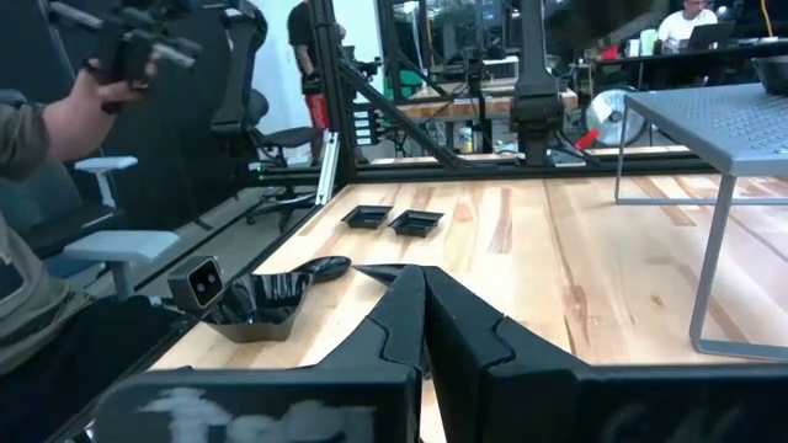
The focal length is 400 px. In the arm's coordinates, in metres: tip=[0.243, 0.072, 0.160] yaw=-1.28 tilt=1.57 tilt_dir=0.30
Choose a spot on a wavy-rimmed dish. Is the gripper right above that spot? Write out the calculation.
Wavy-rimmed dish: pixel (265, 302)
Going straight down, the gripper lands: below the picture
Error right in the picture ≈ -0.177 m
Error up in the picture ≈ 0.278 m
Picture right, in the arm's axes = (cos(yaw), sin(yaw)) = (cos(-1.28), sin(-1.28)) = (0.287, -0.958)
Picture up, in the arm's axes = (-sin(yaw), cos(yaw)) = (0.958, 0.287)
Move = error right × picture right + error up × picture up = -0.177 × (0.287, -0.958) + 0.278 × (0.958, 0.287) = (0.216, 0.249) m
Target = tip + move = (0.243, 0.072) + (0.216, 0.249) = (0.459, 0.321) m
Distance to move = √(0.216² + 0.249²) = 0.330 m
Lined up (within 0.02 m)? 0.330 ≥ 0.02, so no
